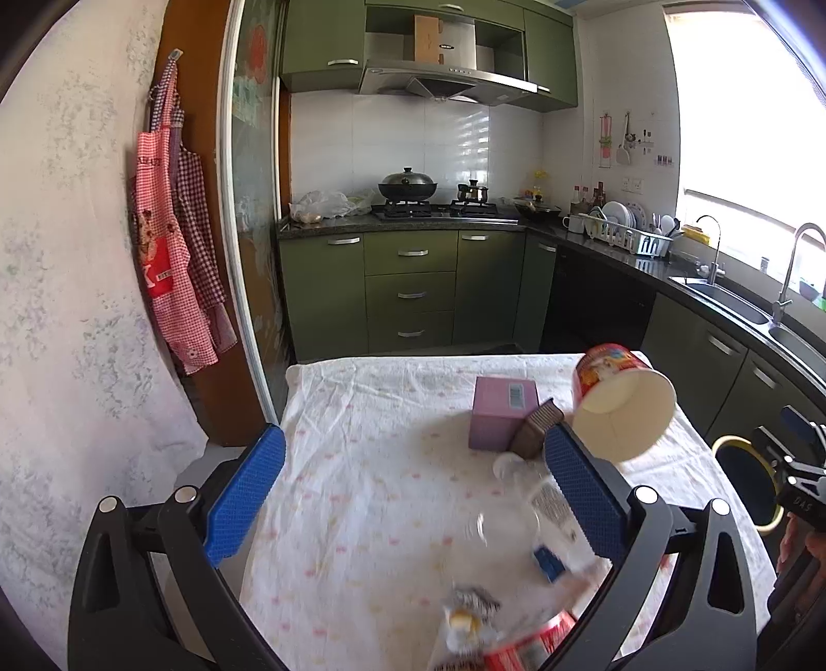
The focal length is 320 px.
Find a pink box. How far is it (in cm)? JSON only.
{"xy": [503, 401], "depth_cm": 34.4}
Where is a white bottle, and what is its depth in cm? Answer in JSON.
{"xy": [529, 481], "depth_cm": 30.9}
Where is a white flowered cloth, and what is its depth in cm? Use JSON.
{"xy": [380, 483], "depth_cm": 31.2}
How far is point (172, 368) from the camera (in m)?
0.873
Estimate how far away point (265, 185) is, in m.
1.180
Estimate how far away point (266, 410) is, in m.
1.056
